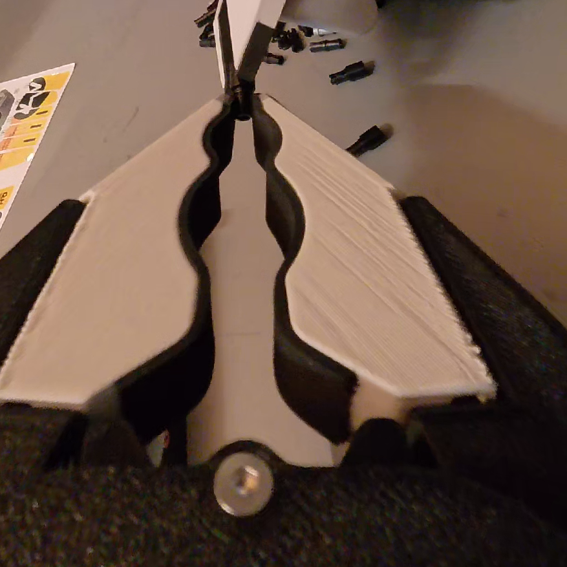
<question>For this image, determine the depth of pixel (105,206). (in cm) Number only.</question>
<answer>9.1</answer>
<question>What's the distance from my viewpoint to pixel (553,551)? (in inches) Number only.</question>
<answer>2.2</answer>
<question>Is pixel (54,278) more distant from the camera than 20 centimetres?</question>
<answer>Nope</answer>
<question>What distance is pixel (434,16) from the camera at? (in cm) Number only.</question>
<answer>22.0</answer>
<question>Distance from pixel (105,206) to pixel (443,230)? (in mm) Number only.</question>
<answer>60</answer>
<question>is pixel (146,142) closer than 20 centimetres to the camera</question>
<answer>Nope</answer>
